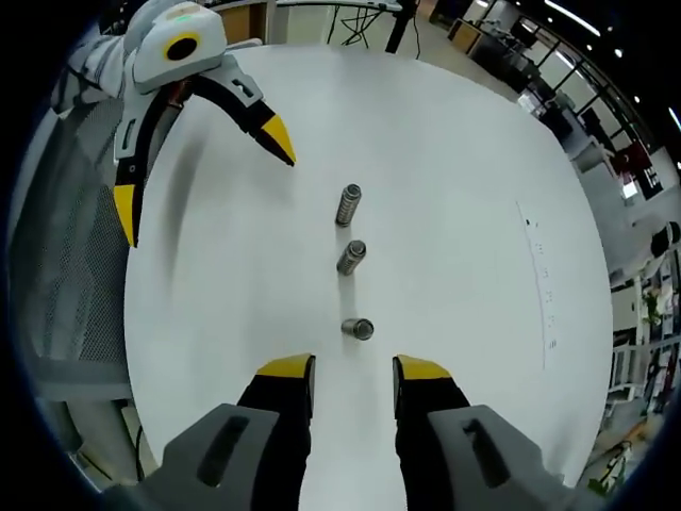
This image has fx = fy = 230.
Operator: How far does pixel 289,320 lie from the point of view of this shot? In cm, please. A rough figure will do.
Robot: 19
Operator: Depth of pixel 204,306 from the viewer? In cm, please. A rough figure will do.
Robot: 18
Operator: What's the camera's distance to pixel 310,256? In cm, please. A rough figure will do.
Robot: 21
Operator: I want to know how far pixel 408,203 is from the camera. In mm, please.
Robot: 251
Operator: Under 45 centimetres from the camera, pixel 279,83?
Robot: Yes
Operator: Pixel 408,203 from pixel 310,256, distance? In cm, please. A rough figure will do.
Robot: 13
